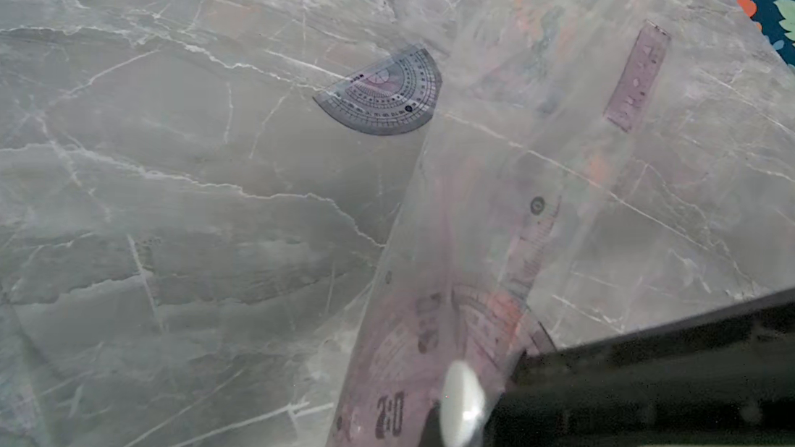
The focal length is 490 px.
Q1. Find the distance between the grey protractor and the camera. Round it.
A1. That's 34 cm.

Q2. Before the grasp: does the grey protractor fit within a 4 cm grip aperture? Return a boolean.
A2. false

